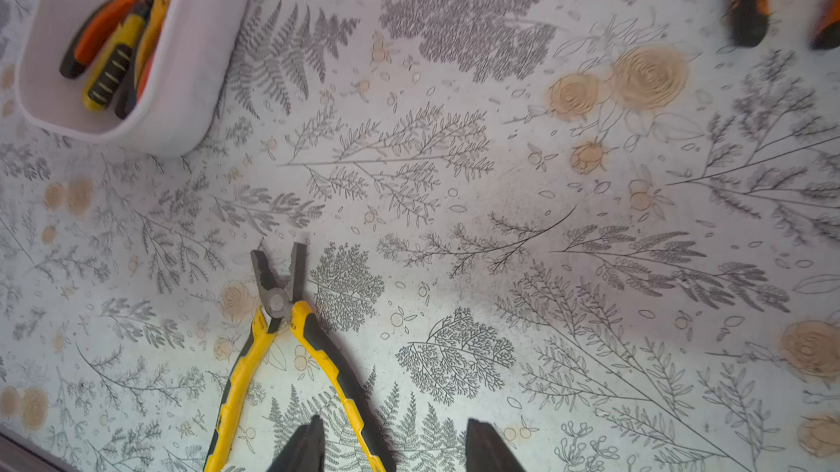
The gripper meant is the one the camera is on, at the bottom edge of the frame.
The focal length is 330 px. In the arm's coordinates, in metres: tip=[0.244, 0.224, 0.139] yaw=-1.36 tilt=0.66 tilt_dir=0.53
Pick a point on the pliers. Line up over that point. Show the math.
Pliers: at (281, 299)
Where the gripper would land: (438, 372)
Gap right in the image: about -0.111 m
Gap up in the image: about 0.045 m
Image right, in the arm's axes = (cos(yaw), sin(yaw)) = (cos(-1.36), sin(-1.36)) = (0.209, -0.978)
Image up, in the arm's axes = (-sin(yaw), cos(yaw)) = (0.978, 0.209)
Move = gap right * image right + gap up * image up = -0.111 * (0.209, -0.978) + 0.045 * (0.978, 0.209) = (0.021, 0.118) m
New position = tip + move = (0.244, 0.224) + (0.021, 0.118) = (0.265, 0.342) m
Length of the move = sqrt(0.021^2 + 0.118^2) = 0.120 m
Lined up before the move (within 0.02 m)? 0.120 >= 0.02, so no
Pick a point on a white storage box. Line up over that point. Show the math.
White storage box: at (163, 128)
Where the gripper would land: (438, 372)
Gap right in the image: about -0.200 m
Gap up in the image: about 0.164 m
Image right, in the arm's axes = (cos(yaw), sin(yaw)) = (cos(-1.36), sin(-1.36)) = (0.209, -0.978)
Image up, in the arm's axes = (-sin(yaw), cos(yaw)) = (0.978, 0.209)
Move = gap right * image right + gap up * image up = -0.200 * (0.209, -0.978) + 0.164 * (0.978, 0.209) = (0.119, 0.230) m
New position = tip + move = (0.244, 0.224) + (0.119, 0.230) = (0.363, 0.454) m
Length of the move = sqrt(0.119^2 + 0.230^2) = 0.259 m
Lined up before the move (within 0.02 m)? 0.259 >= 0.02, so no
